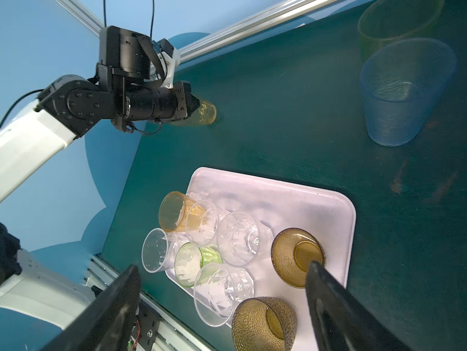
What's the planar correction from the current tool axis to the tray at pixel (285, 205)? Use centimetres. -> Move the gripper 13.9 centimetres to the right and 16.3 centimetres down.
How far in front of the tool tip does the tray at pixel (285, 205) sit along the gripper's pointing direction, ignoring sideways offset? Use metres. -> About 0.252 metres along the axis.
